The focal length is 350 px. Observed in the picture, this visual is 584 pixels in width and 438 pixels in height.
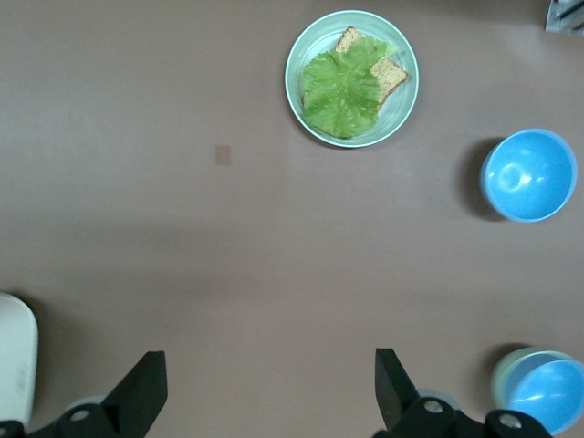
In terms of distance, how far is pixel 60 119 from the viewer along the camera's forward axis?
53.6 centimetres

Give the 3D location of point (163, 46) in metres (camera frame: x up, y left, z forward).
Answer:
(0.267, 0.198, 0.530)

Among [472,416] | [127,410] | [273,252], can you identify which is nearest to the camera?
[127,410]

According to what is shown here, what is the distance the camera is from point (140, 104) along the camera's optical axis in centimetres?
53.8

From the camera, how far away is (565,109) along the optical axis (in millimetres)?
558

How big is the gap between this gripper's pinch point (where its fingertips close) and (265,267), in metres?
0.406

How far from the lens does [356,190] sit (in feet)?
1.841

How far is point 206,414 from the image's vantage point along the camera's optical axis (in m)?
0.589

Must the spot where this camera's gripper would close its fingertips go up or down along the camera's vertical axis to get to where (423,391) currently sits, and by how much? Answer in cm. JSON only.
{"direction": "down", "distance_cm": 18.2}

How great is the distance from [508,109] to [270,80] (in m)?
0.379

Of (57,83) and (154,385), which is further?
(57,83)

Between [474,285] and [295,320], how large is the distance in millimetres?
301

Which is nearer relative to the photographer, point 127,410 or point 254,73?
point 127,410

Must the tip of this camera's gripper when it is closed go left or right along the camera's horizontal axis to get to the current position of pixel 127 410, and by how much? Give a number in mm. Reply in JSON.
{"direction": "left", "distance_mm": 45}

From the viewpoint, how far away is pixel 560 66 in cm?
55.2

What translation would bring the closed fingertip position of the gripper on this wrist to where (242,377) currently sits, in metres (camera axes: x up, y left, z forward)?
(-0.194, 0.077, 0.420)

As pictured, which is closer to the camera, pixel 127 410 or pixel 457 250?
pixel 127 410

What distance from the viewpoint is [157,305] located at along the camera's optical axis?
568 millimetres

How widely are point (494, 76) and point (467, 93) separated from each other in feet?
0.162

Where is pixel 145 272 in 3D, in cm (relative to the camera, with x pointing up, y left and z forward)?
(-7.9, 23.8, 56.2)

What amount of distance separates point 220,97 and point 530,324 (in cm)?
63.1

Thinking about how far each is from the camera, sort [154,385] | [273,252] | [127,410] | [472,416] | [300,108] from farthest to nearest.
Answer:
[472,416] > [273,252] > [300,108] > [154,385] > [127,410]

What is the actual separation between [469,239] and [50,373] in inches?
28.32

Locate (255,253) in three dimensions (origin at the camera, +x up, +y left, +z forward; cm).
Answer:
(-4.8, 6.4, 56.5)

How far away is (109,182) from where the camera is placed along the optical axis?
1.796 feet

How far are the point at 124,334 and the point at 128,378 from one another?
1.678 ft

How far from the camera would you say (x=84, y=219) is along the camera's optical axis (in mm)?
552
